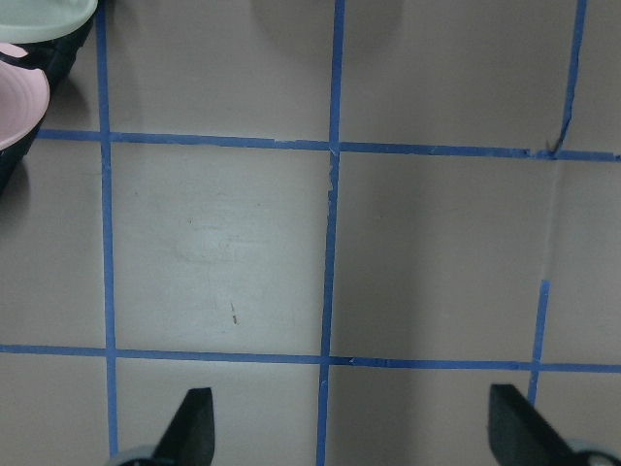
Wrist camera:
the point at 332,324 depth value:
50.3 centimetres
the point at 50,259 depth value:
48.9 centimetres
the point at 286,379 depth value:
51.3 centimetres
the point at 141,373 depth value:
51.1 centimetres
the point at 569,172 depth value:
47.8 centimetres
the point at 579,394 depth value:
52.0 centimetres
